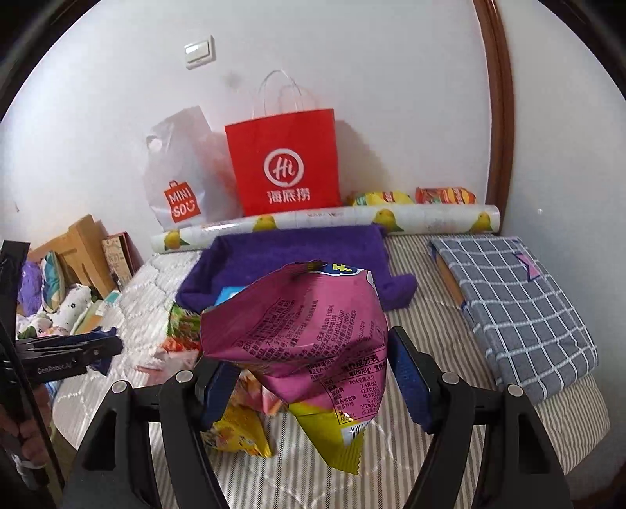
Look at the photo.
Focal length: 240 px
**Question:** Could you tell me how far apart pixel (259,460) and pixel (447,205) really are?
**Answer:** 55.6 cm

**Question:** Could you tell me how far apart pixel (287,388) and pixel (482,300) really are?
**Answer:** 30.1 cm

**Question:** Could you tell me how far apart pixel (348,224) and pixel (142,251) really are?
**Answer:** 78.8 cm

